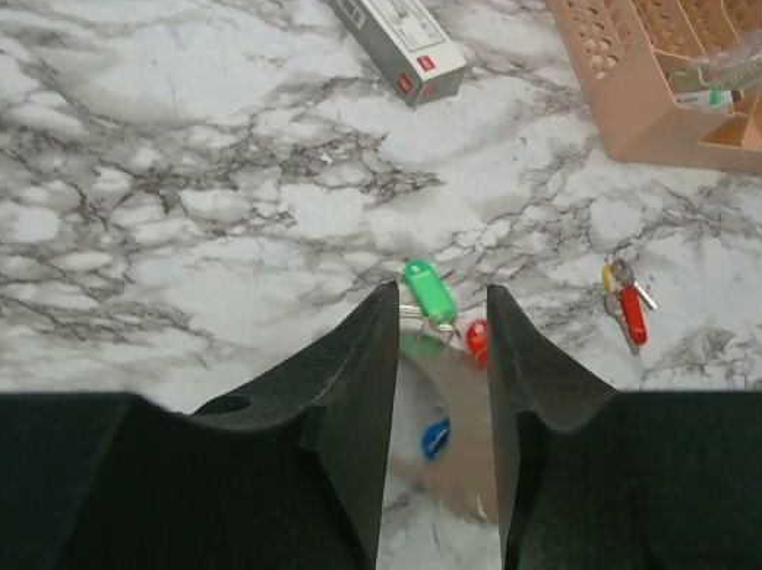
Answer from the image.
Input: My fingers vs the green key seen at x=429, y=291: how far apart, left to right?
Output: Left 0.8 in
